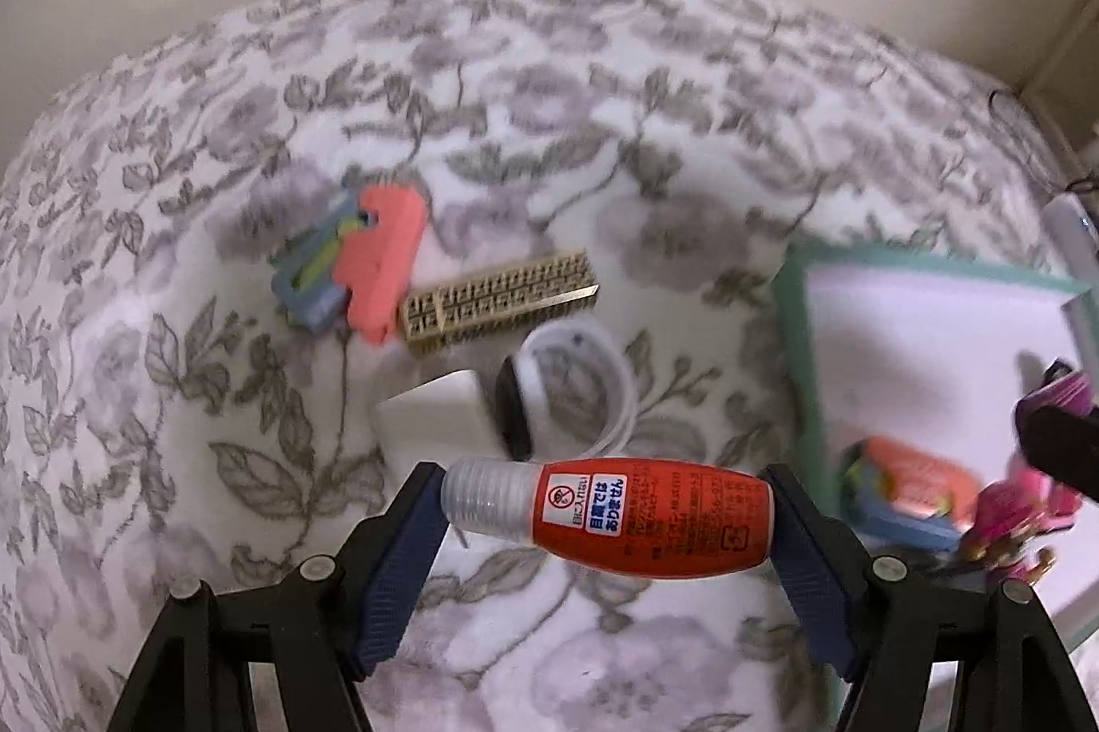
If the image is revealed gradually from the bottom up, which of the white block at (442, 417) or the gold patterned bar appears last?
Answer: the gold patterned bar
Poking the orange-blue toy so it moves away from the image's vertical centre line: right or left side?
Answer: right
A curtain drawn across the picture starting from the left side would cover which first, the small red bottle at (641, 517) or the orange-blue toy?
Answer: the orange-blue toy
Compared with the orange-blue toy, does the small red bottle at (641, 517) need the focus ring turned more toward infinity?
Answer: no
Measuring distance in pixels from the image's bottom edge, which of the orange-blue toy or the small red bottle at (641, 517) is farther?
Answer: the orange-blue toy
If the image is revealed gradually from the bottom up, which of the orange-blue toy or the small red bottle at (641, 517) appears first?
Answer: the small red bottle
